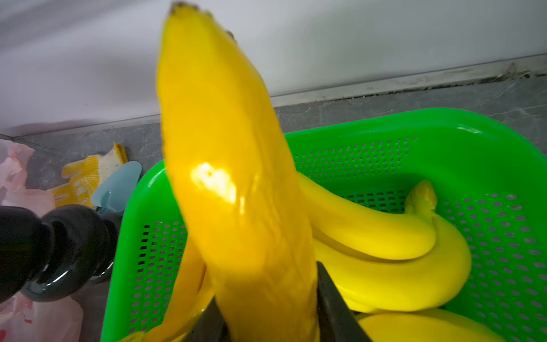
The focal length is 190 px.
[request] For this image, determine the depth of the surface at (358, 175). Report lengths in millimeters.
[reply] 215 mm
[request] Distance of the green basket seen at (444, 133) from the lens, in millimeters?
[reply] 157 mm
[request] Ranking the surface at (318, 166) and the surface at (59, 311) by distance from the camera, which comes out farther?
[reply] the surface at (59, 311)
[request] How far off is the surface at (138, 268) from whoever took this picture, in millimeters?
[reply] 208 mm
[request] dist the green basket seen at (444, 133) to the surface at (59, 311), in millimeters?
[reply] 520 mm
